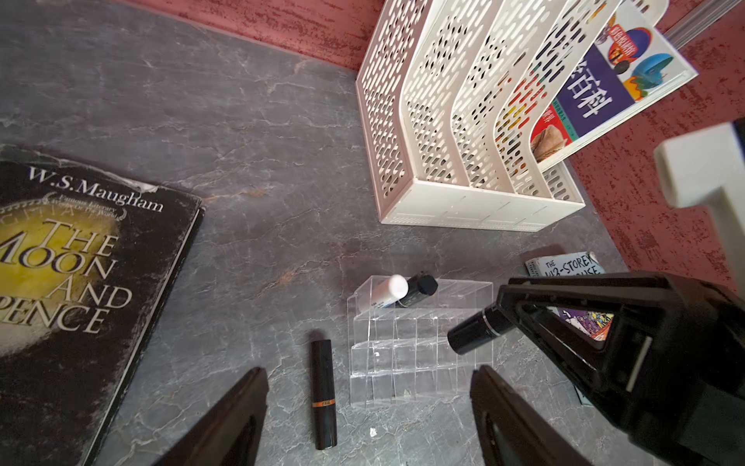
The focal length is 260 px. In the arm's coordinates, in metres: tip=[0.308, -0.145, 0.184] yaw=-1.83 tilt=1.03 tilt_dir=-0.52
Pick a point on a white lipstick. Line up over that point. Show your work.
White lipstick: at (393, 287)
Spot straight below the gripper: (292, 385)
Offset right in the picture ≈ 0.055 m
Offset up in the picture ≈ 0.062 m
Picture right, in the arm's axes = (cos(yaw), sin(yaw)) = (cos(-1.83), sin(-1.83)) = (-0.256, -0.967)
Picture up, in the arm's axes = (-sin(yaw), cos(yaw)) = (0.967, -0.256)
Move = offset right × picture right + offset up × picture up = 0.055 × (-0.256, -0.967) + 0.062 × (0.967, -0.256) = (0.046, -0.069) m
New position = tip + move = (0.308, -0.145) + (0.046, -0.069) = (0.354, -0.214) m
Length of the move = √(0.046² + (-0.069)²) = 0.083 m
Lined up before the move (within 0.02 m)? 0.083 ≥ 0.02, so no
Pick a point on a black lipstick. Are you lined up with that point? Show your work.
Black lipstick: at (421, 287)
Spot straight below the gripper: (292, 385)
Offset right in the picture ≈ 0.077 m
Offset up in the picture ≈ 0.064 m
Picture right, in the arm's axes = (cos(yaw), sin(yaw)) = (cos(-1.83), sin(-1.83)) = (-0.256, -0.967)
Picture up, in the arm's axes = (-sin(yaw), cos(yaw)) = (0.967, -0.256)
Move = offset right × picture right + offset up × picture up = 0.077 × (-0.256, -0.967) + 0.064 × (0.967, -0.256) = (0.042, -0.091) m
New position = tip + move = (0.308, -0.145) + (0.042, -0.091) = (0.350, -0.236) m
Length of the move = √(0.042² + (-0.091)²) = 0.100 m
Lined up (within 0.02 m)? 0.100 ≥ 0.02, so no
